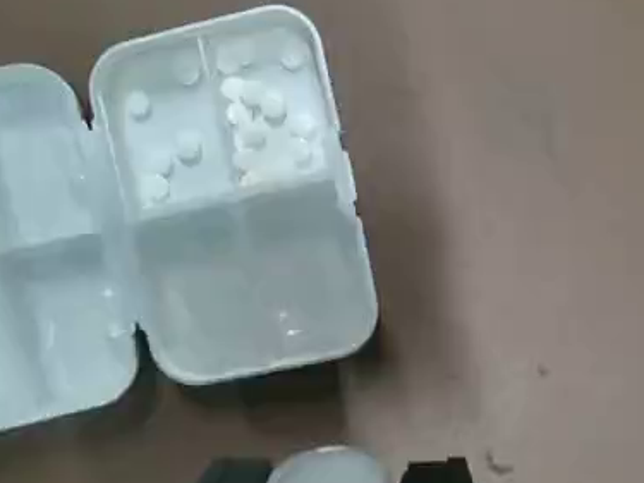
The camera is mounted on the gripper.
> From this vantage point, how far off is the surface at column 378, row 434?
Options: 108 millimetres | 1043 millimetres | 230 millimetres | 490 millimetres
230 millimetres
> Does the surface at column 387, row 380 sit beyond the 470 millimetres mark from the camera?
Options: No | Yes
No
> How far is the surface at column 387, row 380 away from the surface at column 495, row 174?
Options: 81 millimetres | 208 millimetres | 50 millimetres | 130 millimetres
81 millimetres
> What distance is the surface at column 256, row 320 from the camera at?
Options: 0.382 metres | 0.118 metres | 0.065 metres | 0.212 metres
0.212 metres
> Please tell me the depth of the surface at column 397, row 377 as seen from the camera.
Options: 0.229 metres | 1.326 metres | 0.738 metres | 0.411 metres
0.229 metres
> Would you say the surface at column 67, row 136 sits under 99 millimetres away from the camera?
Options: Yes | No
No
